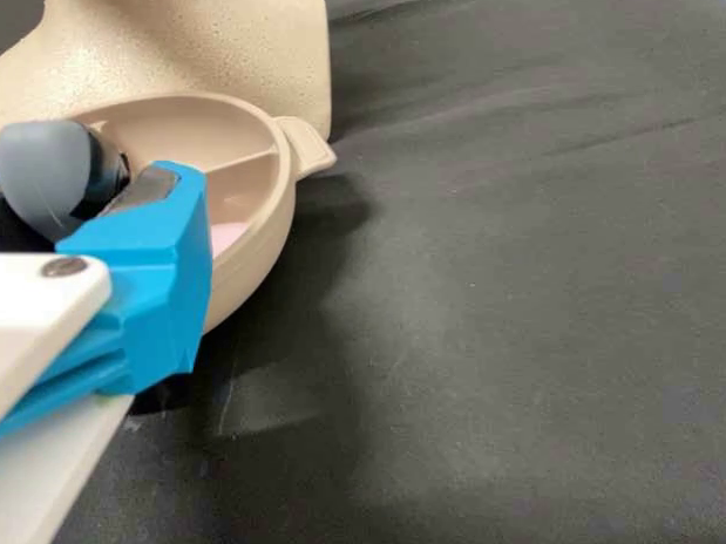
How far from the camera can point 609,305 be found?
197 mm

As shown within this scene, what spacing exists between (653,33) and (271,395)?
1.103 feet

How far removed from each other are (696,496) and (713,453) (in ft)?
0.052

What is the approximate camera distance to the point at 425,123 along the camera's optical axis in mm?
306

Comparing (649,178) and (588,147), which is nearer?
(649,178)

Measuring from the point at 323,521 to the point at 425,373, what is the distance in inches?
2.41

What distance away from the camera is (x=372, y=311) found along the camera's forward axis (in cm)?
21.4

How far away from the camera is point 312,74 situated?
0.297 metres

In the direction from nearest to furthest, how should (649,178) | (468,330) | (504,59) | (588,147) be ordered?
(468,330), (649,178), (588,147), (504,59)

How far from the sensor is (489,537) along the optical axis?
0.492ft

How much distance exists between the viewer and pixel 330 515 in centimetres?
16.2

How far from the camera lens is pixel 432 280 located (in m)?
0.220

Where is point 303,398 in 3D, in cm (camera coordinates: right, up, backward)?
(-2.3, -4.8, -19.2)

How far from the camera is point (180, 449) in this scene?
187 millimetres

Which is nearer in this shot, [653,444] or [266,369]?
[653,444]

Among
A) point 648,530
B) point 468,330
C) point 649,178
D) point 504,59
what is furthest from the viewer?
point 504,59

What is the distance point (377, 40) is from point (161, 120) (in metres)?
0.201

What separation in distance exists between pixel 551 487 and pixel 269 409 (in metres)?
0.101

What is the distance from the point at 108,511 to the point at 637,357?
19.2 centimetres

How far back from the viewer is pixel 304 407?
189 mm

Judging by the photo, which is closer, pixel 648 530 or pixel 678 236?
pixel 648 530

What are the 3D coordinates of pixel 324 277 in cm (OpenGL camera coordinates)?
(-1.8, -0.2, -23.3)

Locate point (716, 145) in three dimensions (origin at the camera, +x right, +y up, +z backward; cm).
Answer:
(17.4, 6.2, -24.9)
